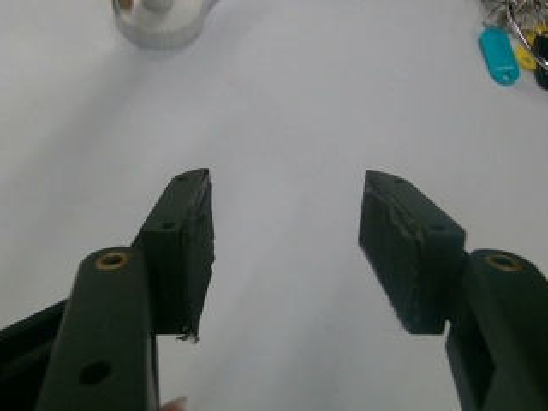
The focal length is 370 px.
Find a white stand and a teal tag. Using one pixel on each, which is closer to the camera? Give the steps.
White stand: at (161, 23), depth ≈ 23.4 cm
Teal tag: at (494, 40), depth ≈ 27.7 cm
Depths: 23.4 < 27.7
Closer: white stand
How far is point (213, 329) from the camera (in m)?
0.197
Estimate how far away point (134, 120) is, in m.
0.225
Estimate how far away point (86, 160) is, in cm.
21.4
